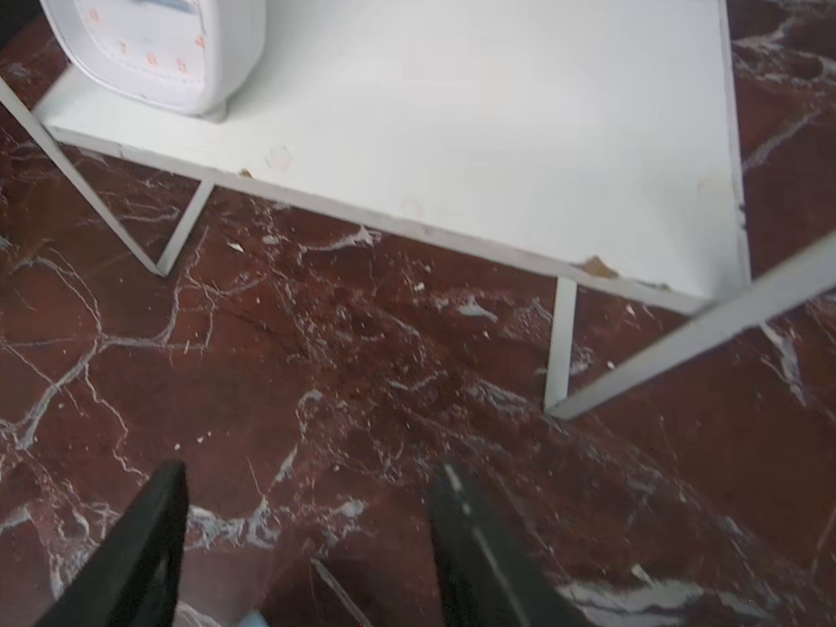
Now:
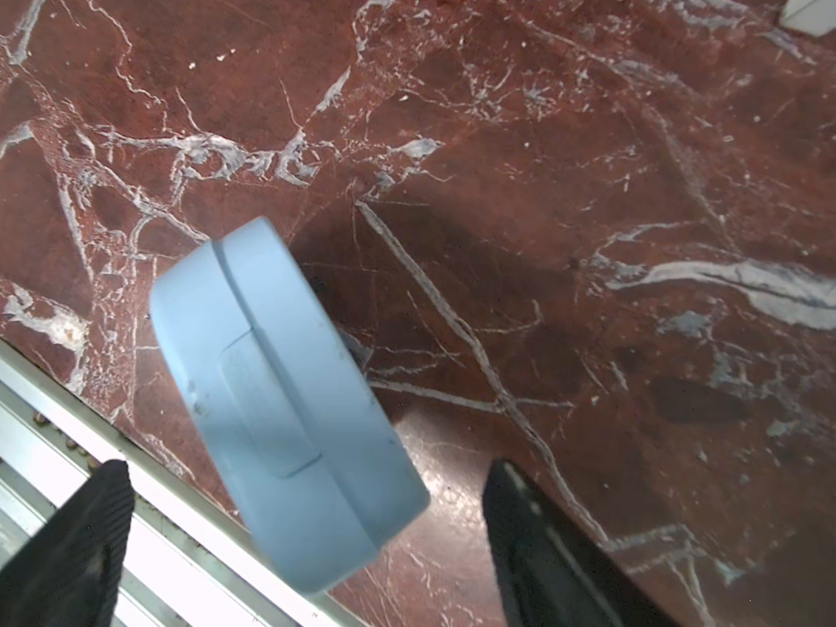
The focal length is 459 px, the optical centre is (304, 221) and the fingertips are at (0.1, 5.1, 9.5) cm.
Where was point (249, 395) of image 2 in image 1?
out of view
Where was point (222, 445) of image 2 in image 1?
out of view
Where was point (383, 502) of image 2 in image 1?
out of view
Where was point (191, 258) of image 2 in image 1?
out of view
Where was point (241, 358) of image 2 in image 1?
out of view
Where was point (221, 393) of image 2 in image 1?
out of view
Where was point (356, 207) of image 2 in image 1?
[311, 565]
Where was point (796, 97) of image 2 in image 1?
[566, 458]
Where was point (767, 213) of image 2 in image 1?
[575, 543]
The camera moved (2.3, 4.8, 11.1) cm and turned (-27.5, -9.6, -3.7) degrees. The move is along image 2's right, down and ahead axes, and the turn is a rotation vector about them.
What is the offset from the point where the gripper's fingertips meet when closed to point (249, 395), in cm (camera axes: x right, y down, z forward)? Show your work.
Same point in image 1: out of view, so can't triangulate
Depth ≈ 10.4 cm
Right of the camera ≈ -1.2 cm
Down from the camera ≈ 3.7 cm
Offset = (right, down, depth) − fingertips = (-1.2, 3.7, 10.4) − (0.1, 5.1, 9.5) = (-1.3, -1.4, 0.9) cm
Between the fingers? maybe
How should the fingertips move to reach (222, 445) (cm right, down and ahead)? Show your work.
Same point in image 1: out of view, so can't triangulate
Depth ≈ 10.4 cm
Right of the camera ≈ -1.9 cm
Down from the camera ≈ 4.7 cm
Offset = (right, down, depth) − fingertips = (-1.9, 4.7, 10.4) − (0.1, 5.1, 9.5) = (-2.0, -0.4, 0.9) cm
Between the fingers? maybe
